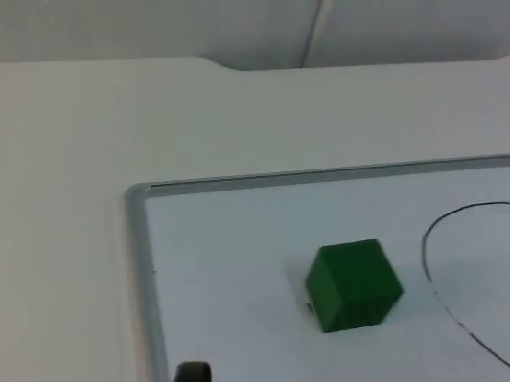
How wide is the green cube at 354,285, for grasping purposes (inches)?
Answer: 2.8in
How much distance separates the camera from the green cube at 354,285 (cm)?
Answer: 42.6cm
